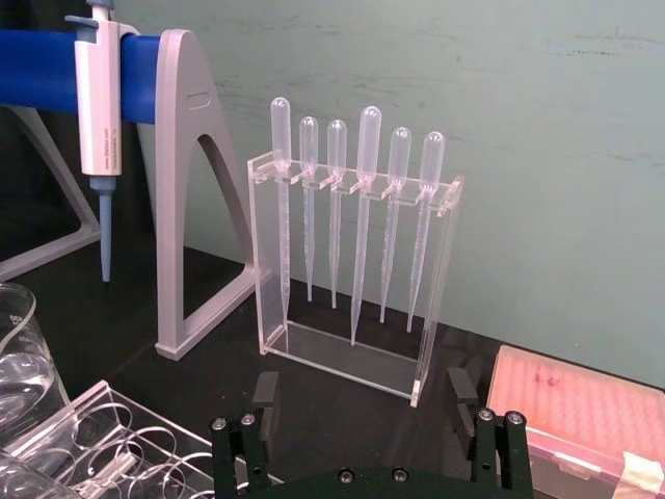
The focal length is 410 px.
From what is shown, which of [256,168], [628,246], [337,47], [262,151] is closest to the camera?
[256,168]

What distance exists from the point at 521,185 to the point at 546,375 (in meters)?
0.40

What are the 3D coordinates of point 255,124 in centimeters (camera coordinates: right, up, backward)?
(-15.2, 25.0, -81.1)

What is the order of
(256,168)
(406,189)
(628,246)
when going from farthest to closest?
(628,246) → (256,168) → (406,189)

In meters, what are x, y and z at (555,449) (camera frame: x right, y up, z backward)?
(0.143, -0.128, -0.260)

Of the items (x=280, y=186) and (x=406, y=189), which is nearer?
(x=406, y=189)

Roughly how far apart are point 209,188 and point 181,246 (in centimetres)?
60.2

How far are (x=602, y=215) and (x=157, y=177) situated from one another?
59.9cm

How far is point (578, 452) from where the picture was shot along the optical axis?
0.838ft

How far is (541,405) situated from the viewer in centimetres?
28.0

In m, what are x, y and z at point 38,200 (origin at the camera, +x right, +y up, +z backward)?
(-0.511, 0.088, -0.707)

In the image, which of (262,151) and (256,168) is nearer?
(256,168)

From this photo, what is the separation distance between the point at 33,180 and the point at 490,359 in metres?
0.81

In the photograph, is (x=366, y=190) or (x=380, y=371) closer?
(x=366, y=190)

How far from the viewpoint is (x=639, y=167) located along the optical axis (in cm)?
55.0

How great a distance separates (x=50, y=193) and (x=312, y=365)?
0.62 meters

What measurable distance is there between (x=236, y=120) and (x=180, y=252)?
0.54 metres

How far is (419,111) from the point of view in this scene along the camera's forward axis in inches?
25.46

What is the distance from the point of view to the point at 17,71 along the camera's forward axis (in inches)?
15.83

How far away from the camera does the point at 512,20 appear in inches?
21.25

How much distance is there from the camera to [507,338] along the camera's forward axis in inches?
30.08

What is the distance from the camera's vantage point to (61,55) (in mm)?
372

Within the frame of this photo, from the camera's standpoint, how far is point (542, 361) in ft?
1.04
